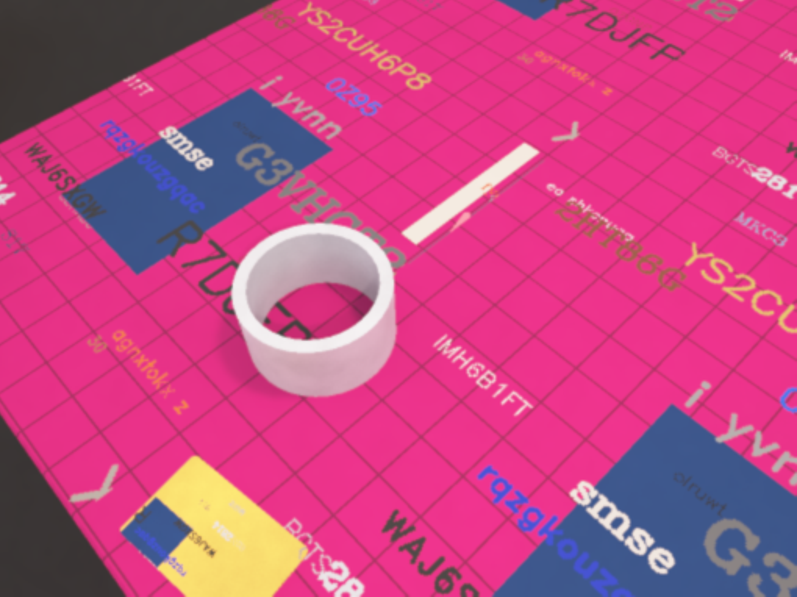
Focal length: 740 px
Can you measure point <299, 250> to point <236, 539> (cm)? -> About 16.9 centimetres.
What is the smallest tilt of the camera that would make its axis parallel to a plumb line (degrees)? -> About 36 degrees.
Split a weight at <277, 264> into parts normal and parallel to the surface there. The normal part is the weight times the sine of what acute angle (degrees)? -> About 0 degrees.
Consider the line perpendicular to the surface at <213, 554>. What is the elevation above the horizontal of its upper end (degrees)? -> About 90 degrees.
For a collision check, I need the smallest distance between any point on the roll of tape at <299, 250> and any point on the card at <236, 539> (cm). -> About 5.9 centimetres.
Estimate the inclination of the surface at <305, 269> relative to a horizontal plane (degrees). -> About 90 degrees.
